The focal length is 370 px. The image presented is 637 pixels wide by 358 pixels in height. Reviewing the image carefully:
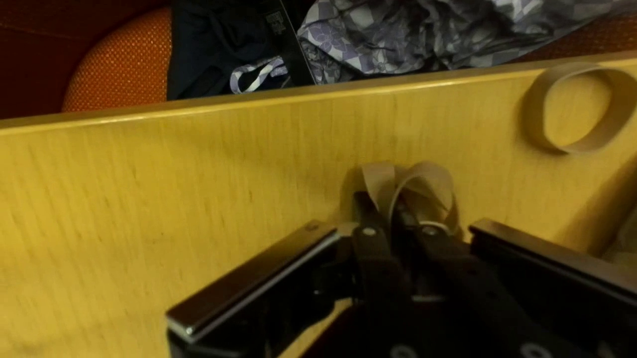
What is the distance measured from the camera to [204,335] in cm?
8.1

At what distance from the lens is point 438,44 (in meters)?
0.250

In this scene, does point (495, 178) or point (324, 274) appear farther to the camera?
point (495, 178)

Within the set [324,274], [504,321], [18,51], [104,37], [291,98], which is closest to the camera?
[504,321]

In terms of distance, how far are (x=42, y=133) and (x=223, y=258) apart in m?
0.090

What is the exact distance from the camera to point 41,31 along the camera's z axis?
0.338 m

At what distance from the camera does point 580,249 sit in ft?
0.630

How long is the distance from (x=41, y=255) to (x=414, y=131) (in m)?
0.176

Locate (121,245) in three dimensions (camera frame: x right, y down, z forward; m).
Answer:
(-0.090, 0.030, 0.167)

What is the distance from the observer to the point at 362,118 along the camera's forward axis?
0.511ft

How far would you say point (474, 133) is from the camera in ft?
0.534

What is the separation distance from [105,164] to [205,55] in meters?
0.252

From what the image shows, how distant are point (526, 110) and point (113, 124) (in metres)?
0.175

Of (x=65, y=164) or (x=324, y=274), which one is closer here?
(x=324, y=274)

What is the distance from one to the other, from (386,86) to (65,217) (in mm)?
150

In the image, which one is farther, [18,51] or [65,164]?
[18,51]

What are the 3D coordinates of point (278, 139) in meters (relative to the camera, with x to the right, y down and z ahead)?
(-0.017, -0.017, 0.156)

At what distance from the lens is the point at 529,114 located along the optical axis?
161mm

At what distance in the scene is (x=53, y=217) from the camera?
159 millimetres

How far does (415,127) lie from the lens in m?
0.159

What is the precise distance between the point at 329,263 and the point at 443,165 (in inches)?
3.14

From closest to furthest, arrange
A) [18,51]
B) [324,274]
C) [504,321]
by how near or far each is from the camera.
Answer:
[504,321] → [324,274] → [18,51]

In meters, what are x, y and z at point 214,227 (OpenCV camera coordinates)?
(-0.048, 0.022, 0.168)
